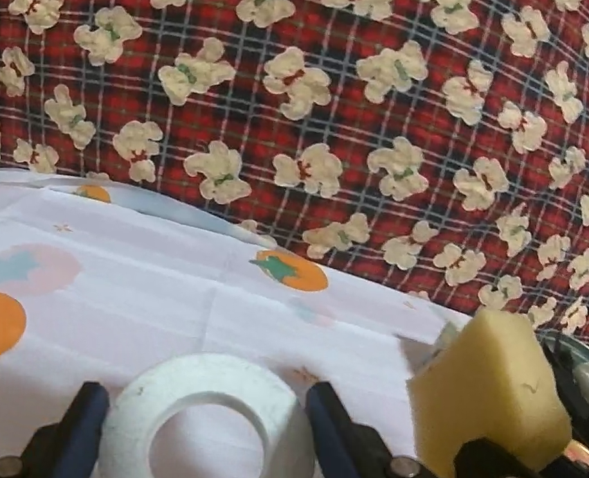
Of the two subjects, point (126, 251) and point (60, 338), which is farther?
point (126, 251)

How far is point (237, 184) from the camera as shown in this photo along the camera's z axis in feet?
1.429

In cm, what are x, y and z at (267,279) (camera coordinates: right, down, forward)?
(-2.8, 4.1, 39.9)

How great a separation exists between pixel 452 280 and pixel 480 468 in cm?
43.0

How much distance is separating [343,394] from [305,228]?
0.234 metres

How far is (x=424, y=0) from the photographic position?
14.06 inches

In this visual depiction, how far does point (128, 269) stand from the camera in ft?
1.045

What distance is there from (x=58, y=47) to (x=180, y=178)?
0.217m

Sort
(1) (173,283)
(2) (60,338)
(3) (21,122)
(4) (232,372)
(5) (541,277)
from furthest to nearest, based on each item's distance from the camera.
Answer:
(5) (541,277)
(3) (21,122)
(1) (173,283)
(2) (60,338)
(4) (232,372)

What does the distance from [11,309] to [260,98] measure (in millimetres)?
307

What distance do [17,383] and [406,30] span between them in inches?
18.04

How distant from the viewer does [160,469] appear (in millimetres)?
157

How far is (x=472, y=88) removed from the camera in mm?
400

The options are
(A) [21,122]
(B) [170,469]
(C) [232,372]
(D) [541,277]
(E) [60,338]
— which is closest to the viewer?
(C) [232,372]

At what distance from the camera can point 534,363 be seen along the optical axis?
134 millimetres

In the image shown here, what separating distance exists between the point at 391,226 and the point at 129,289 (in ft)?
1.011

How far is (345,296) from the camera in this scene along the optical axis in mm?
433

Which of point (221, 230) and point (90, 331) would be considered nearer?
point (90, 331)

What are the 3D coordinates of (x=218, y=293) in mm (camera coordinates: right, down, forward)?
(-66, 48, 337)

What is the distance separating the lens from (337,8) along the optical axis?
0.358 metres

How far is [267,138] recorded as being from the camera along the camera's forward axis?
415 millimetres

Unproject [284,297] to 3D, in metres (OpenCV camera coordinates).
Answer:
(-0.009, 0.056, 0.375)
